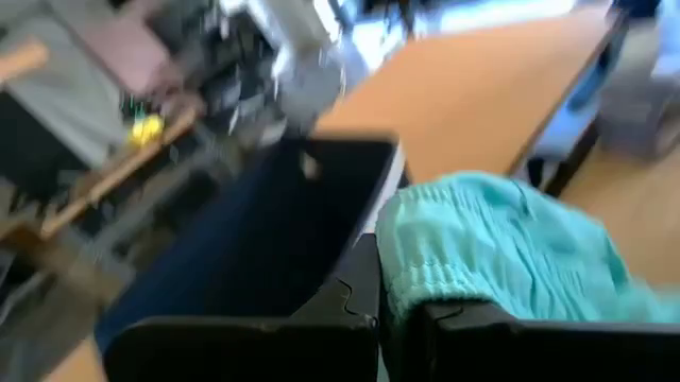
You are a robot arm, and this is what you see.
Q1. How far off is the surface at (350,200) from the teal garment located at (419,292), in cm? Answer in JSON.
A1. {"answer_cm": 48.1}

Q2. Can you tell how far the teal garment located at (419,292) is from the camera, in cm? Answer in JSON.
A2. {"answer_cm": 7.0}

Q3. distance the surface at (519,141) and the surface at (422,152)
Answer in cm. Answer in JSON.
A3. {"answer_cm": 22.0}

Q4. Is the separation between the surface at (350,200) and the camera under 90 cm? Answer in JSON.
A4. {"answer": true}

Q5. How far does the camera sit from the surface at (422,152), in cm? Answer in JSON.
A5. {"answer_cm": 85.0}

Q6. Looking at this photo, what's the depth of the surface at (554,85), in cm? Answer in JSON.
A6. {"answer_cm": 78.5}

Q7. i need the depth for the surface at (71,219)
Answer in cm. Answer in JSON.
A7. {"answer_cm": 234.0}

